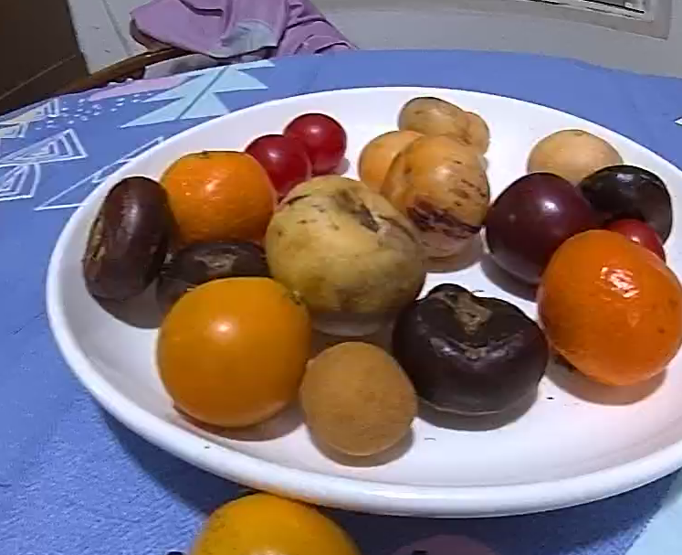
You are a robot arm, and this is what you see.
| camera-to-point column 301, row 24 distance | 93.4 centimeters |
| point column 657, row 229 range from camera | 18.5 centimeters |
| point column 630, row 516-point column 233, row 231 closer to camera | point column 630, row 516 |
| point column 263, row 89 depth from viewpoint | 41.6 centimeters |
